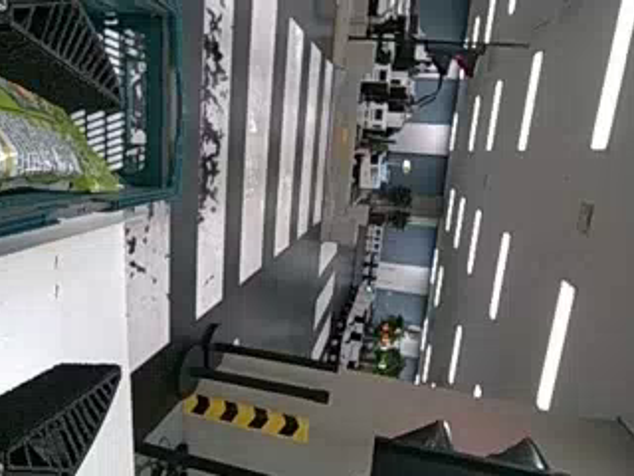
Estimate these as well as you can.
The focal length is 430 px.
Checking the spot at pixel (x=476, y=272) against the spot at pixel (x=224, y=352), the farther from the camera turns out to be the spot at pixel (x=476, y=272).
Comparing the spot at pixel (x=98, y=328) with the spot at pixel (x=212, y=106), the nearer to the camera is the spot at pixel (x=98, y=328).
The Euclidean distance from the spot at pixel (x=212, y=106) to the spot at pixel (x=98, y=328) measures 2.15 meters.
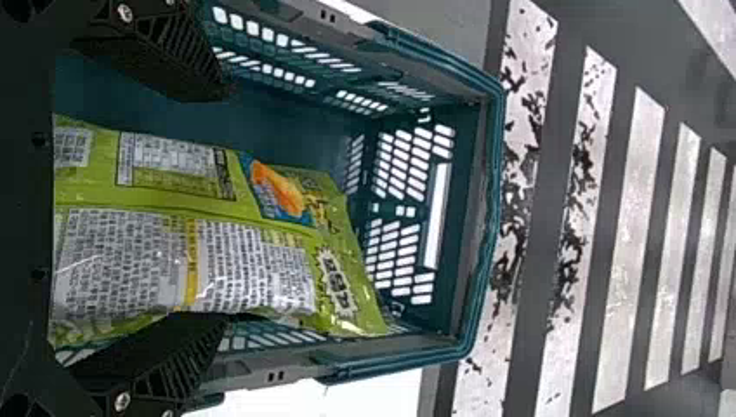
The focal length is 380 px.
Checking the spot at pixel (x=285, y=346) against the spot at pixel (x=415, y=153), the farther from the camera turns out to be the spot at pixel (x=415, y=153).
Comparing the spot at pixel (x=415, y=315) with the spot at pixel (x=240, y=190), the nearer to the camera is the spot at pixel (x=240, y=190).
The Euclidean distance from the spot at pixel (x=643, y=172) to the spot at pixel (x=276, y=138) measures 3.14 meters.
